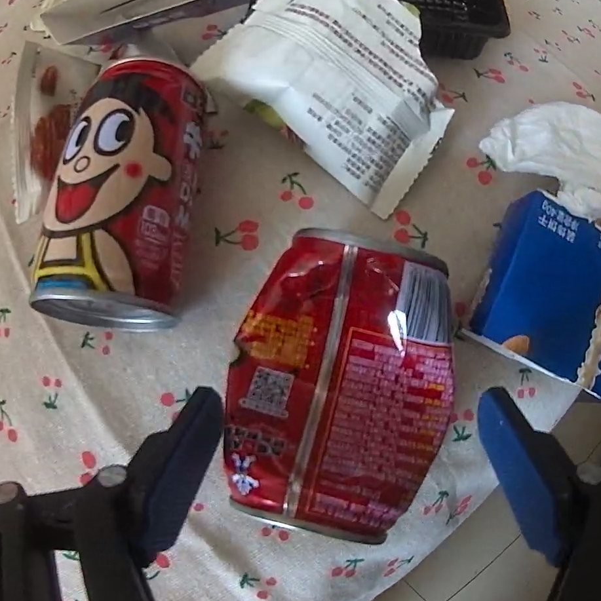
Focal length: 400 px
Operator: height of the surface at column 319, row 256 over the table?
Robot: Measured up from the table, the surface at column 319, row 256 is at 4 cm.
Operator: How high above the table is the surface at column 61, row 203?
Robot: Measured up from the table, the surface at column 61, row 203 is at 5 cm.
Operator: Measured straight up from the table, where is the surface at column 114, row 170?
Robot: Relative to the table, the height of the surface at column 114, row 170 is 5 cm.
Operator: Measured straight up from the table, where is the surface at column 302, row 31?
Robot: Relative to the table, the height of the surface at column 302, row 31 is 4 cm.
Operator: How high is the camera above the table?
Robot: The lens's height over the table is 14 cm.
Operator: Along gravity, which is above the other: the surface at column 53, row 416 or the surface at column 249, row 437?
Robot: Of the surface at column 53, row 416 and the surface at column 249, row 437, the surface at column 249, row 437 is higher.
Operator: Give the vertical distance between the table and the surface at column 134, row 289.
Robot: Measured up from the table, the surface at column 134, row 289 is at 4 cm.
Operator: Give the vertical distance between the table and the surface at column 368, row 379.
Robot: Measured up from the table, the surface at column 368, row 379 is at 3 cm.
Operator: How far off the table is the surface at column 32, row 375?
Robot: Relative to the table, the height of the surface at column 32, row 375 is 0 cm.
